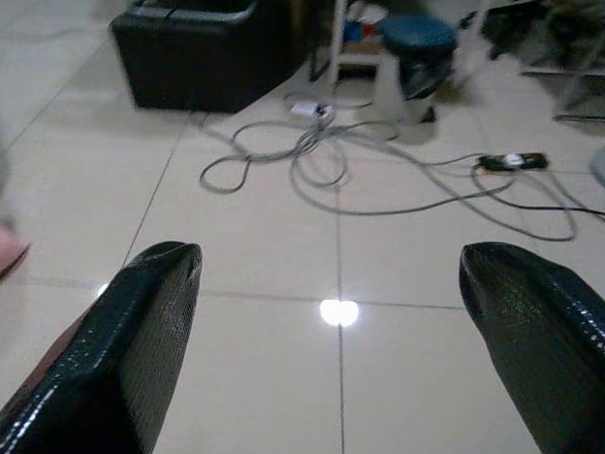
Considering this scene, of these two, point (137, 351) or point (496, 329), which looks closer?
point (137, 351)

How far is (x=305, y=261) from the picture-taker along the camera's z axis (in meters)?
0.985

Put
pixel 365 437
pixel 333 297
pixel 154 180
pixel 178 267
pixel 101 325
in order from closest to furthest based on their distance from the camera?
pixel 101 325, pixel 178 267, pixel 365 437, pixel 333 297, pixel 154 180

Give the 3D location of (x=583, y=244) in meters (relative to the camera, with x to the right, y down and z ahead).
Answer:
(0.726, 0.046, 1.032)

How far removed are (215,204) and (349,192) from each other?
384 millimetres

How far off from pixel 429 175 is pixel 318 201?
362 mm

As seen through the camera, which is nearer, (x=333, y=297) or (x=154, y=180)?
(x=333, y=297)

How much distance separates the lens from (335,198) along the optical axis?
1133 mm

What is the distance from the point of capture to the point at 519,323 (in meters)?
0.078

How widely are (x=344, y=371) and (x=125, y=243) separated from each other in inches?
24.66

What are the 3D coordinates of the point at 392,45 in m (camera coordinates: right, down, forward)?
(0.271, -0.551, 1.195)

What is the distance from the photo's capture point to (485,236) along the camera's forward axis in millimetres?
1049

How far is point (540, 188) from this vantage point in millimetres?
1174

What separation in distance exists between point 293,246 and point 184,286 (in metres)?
0.926

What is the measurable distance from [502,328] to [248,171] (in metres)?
1.160

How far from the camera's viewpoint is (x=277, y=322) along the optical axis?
88.1 centimetres

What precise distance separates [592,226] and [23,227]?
152.1 cm

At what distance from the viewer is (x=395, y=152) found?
127.7 cm

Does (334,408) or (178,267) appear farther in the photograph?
(334,408)

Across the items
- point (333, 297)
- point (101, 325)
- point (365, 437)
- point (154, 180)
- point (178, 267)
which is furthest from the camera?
point (154, 180)

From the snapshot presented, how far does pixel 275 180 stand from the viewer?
3.871 feet

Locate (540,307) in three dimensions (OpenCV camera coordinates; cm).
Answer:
(4.3, 1.4, 7.2)

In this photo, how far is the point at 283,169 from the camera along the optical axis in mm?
1215
